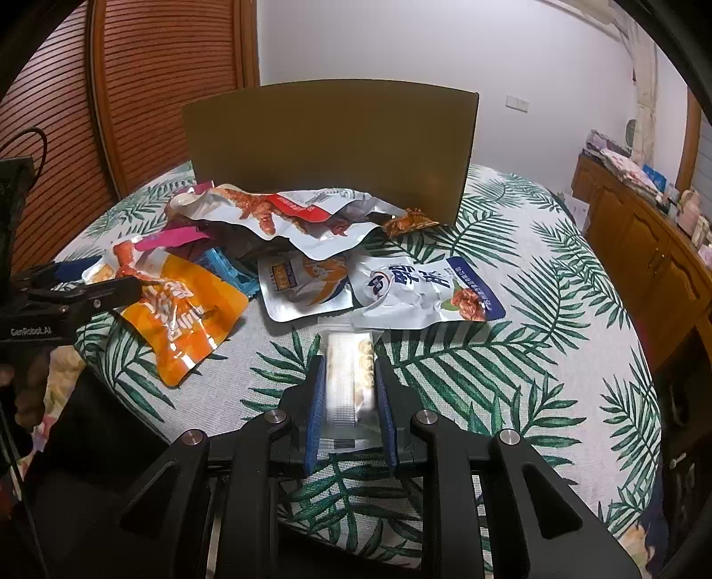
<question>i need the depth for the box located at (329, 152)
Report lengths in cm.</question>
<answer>Around 21.7 cm.</answer>
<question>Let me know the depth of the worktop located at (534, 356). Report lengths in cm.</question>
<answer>Around 13.2 cm.</answer>
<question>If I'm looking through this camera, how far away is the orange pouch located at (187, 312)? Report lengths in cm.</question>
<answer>Around 14.0 cm.</answer>
